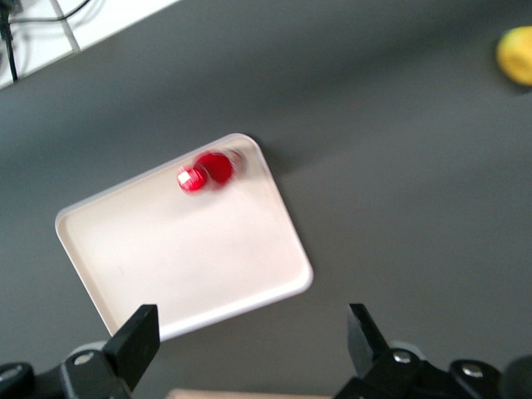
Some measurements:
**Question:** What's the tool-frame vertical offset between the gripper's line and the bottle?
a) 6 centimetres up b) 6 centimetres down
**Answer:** a

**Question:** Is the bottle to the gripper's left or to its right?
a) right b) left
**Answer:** b

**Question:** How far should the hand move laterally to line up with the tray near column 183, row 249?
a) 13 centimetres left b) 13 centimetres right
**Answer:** a

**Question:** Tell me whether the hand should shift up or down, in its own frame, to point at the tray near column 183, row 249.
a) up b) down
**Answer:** b

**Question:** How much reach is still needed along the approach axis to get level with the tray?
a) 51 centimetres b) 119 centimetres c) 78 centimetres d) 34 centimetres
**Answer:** d

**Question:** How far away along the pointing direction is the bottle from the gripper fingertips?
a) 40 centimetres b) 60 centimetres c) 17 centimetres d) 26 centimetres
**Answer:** d

